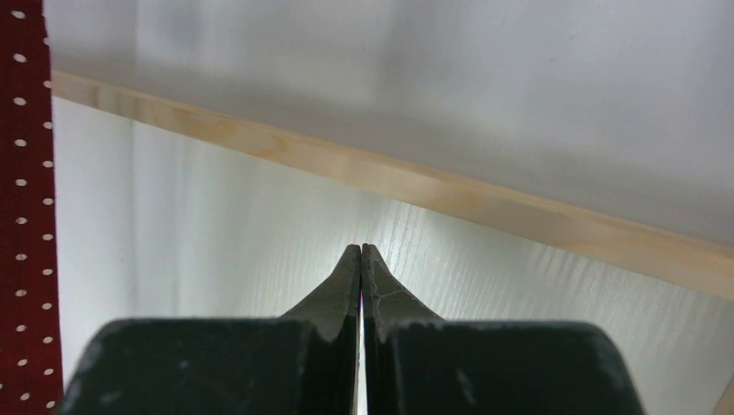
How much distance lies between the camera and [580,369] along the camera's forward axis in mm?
31

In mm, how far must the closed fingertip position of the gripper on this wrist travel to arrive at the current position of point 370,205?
55

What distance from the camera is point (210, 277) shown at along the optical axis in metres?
0.25

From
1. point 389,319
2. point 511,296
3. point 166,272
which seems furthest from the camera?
point 166,272

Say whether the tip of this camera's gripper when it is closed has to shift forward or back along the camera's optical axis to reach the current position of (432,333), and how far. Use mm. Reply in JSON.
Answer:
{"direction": "back", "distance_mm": 116}

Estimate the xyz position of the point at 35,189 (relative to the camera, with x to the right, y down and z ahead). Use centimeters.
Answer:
(-14.0, -0.8, 15.8)

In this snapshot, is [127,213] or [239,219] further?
[127,213]

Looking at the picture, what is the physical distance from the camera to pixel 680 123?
0.15m

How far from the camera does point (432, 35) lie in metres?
0.17

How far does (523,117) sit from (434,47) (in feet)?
0.17

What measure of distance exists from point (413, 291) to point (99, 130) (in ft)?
0.83

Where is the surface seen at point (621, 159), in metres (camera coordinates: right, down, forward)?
(0.107, -0.021, 0.155)

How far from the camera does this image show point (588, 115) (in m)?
0.16

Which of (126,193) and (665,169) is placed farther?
(126,193)

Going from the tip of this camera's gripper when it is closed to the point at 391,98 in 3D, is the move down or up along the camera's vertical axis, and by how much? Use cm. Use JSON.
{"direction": "up", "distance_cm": 7.2}

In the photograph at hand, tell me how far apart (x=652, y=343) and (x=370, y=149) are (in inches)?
6.12

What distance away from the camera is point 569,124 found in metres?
0.16

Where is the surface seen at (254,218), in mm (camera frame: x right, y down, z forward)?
(-68, 6, 231)

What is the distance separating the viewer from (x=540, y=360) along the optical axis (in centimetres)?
3.2

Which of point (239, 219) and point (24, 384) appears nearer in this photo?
point (24, 384)

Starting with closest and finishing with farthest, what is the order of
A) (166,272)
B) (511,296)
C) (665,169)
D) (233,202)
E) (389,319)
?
1. (389,319)
2. (665,169)
3. (511,296)
4. (233,202)
5. (166,272)

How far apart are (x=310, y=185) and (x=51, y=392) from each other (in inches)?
6.12

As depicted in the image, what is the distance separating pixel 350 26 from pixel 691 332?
0.678ft

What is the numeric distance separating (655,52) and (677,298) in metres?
0.10

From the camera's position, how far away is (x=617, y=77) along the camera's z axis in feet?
0.49

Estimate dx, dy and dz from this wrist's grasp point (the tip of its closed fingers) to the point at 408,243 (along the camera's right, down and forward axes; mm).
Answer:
(24, 1, 47)

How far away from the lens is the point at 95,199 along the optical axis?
284 mm
